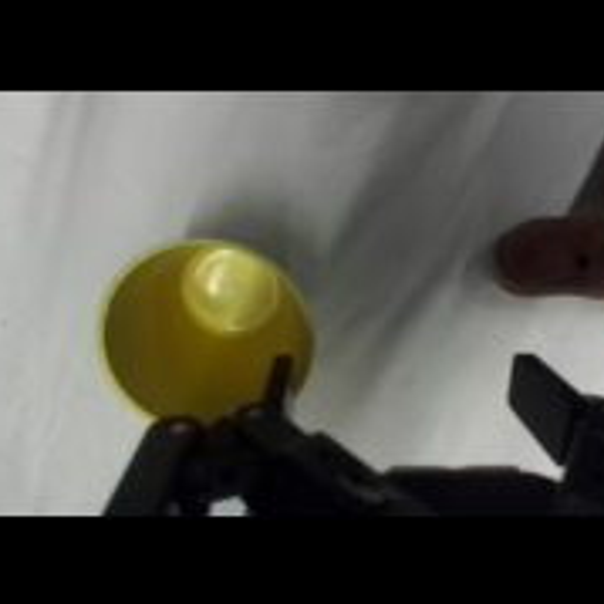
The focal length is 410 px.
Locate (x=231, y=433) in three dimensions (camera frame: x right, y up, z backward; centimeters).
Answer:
(-1.8, -3.4, -10.5)

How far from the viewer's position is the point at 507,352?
24.1 cm

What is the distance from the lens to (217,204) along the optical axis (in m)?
0.218

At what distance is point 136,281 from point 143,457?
0.312 feet

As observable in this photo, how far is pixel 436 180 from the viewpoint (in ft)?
0.703

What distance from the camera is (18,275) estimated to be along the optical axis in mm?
229

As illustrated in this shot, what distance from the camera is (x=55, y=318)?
0.774ft

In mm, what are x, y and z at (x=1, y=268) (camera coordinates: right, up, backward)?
(-158, 18, -228)

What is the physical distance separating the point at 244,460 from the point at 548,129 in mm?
221

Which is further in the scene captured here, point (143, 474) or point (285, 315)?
point (285, 315)

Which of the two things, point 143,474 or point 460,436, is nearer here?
point 143,474

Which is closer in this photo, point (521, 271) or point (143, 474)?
point (143, 474)

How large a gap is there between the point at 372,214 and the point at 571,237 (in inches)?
3.78

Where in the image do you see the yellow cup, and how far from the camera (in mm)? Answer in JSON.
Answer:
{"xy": [207, 332], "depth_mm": 228}

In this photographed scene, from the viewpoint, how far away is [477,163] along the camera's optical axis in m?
0.212

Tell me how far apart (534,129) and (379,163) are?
8.3 cm

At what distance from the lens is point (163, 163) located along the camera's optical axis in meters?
0.213

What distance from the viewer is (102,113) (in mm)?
207
